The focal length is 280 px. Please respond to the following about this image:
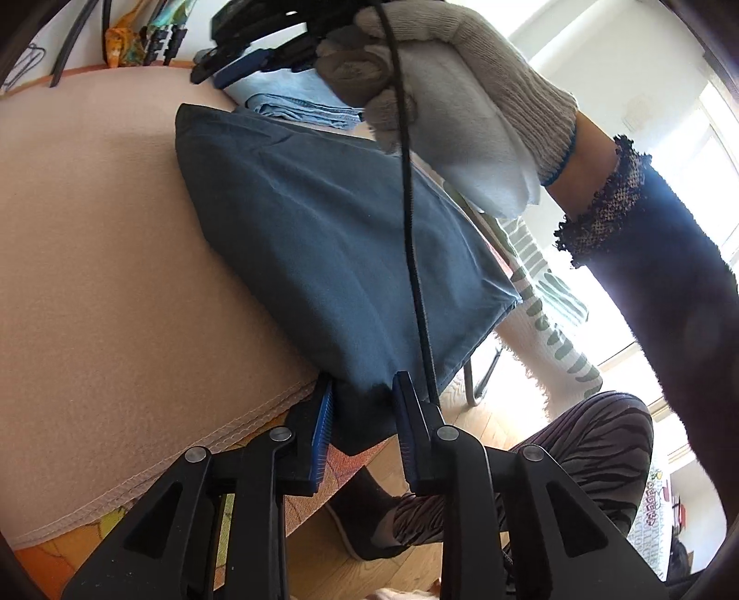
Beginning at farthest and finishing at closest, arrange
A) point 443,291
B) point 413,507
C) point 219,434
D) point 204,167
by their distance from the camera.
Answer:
point 413,507, point 443,291, point 204,167, point 219,434

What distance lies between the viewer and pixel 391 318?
0.513 ft

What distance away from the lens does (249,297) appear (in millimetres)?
149

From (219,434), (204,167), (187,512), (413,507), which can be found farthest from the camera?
(413,507)

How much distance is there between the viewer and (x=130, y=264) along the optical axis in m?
0.11

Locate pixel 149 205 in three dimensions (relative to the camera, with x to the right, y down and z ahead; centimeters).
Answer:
(-13.5, -6.3, 13.2)

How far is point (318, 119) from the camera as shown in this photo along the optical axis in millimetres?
335

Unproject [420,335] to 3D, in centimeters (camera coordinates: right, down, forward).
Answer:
(3.1, 1.6, 15.4)

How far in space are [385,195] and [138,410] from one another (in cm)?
20.9

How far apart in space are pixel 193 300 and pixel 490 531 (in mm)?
152

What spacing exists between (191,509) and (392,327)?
0.13 meters

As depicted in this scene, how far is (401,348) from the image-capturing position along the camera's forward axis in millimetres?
151

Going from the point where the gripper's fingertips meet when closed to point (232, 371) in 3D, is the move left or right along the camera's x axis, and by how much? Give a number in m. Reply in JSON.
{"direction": "left", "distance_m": 0.064}

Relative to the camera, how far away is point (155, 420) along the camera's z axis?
0.299 feet

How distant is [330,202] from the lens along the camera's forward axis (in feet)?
0.57

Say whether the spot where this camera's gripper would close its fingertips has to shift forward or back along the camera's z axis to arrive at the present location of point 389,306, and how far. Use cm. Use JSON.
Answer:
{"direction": "forward", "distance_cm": 2.9}

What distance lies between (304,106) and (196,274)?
300 millimetres

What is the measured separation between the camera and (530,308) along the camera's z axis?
1.772 ft

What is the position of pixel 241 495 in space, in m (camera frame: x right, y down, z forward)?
(-0.030, 0.046, 0.053)

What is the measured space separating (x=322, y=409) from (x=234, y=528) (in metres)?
0.06

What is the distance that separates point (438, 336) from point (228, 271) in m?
0.13

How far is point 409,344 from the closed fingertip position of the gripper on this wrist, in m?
0.04

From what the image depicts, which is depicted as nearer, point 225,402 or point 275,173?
point 225,402

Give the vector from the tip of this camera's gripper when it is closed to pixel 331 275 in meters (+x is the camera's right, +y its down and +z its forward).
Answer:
(-0.016, -0.050, 0.008)

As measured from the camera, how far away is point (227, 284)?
0.14 meters

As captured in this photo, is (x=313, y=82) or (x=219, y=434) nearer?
(x=219, y=434)

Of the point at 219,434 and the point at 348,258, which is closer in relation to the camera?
the point at 219,434
